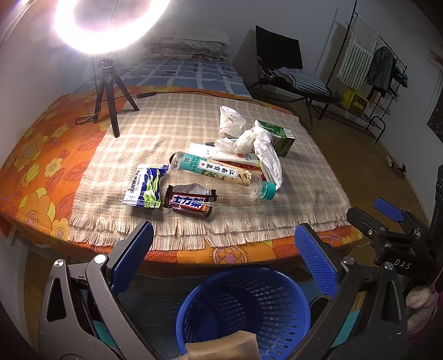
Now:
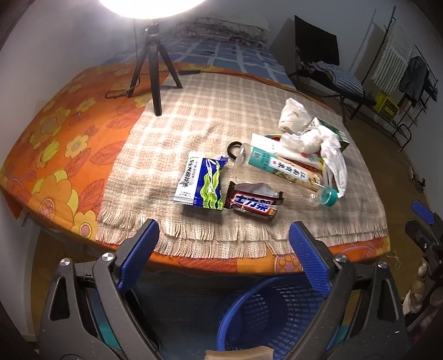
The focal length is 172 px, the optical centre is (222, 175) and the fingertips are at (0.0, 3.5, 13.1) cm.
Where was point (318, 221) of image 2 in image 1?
[261, 215]
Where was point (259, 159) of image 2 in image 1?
[188, 163]
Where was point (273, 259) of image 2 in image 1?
[211, 251]
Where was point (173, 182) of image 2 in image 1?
[124, 189]
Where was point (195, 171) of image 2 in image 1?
[140, 179]
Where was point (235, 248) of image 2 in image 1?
[175, 241]
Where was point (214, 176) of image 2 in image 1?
[154, 182]
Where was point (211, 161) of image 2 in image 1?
[152, 170]
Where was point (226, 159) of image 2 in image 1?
[167, 167]
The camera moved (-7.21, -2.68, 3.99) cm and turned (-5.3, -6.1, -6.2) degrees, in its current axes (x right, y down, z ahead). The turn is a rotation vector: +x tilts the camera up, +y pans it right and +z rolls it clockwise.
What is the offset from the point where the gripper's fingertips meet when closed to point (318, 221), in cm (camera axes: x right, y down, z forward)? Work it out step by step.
In image 1: (261, 215)
Lens distortion: too large to triangulate
Estimated depth ≈ 25.7 cm
Right of the camera ≈ 16.8 cm
Down from the camera ≈ 8.0 cm
From the fingertips = (right, down, depth) - fingertips = (16.8, 8.0, 25.7) - (0.0, 3.5, 13.1) = (16.8, 4.5, 12.6) cm
Between the fingers? no
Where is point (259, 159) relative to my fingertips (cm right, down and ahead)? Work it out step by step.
In image 1: (188, 163)
Lens distortion: small
With the camera's turn undone = (188, 163) rotated by (5.3, 6.1, 6.2) degrees = (209, 145)
Parallax in x = 209 - 259 = -50 px
Pixels from centre = 209 - 222 = -13 px
Depth = (focal length × move right - pixels from centre × move ahead) / parallax = (172 × (-7.21) - (-13) × 3.99) / (-50) = (-1240.12 - (-51.87)) / (-50) = -1188.25 / (-50) = 23.8 cm
Right of the camera = (x - centre x) × depth / focal length = (259 - 222) × 23.8 / 172 = 5.1 cm
Down from the camera = (y - centre y) × depth / focal length = (159 - 175) × 23.8 / 172 = -2.2 cm
From the fingertips = (right, down, depth) - fingertips = (5.1, -2.2, 23.8) - (0.0, 3.5, 13.1) = (5.1, -5.7, 10.7) cm
Between the fingers? no
